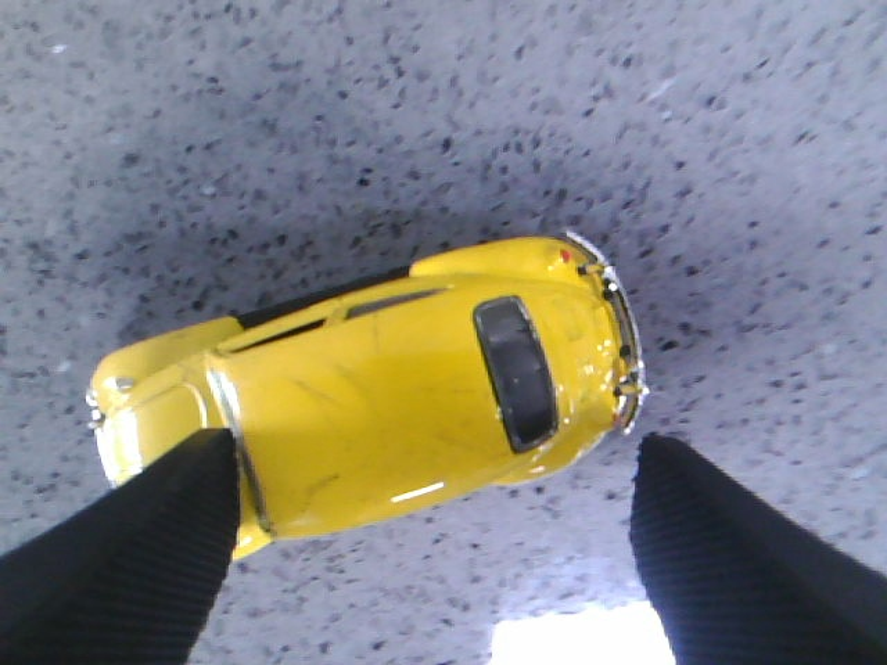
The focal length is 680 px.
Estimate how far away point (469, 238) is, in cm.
14.5
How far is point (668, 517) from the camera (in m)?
0.103
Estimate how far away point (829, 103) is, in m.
0.144
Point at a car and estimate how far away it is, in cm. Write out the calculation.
Location: (441, 377)
Endpoints: (104, 468), (635, 327)
Size in the image = √((635 − 104)² + (468 − 327)²) = 549 px
Physical size ≈ 9.8 cm
Distance from the camera = focal length × physical size / size in the image = 680 × 9.8 / 549 = 12.1 cm
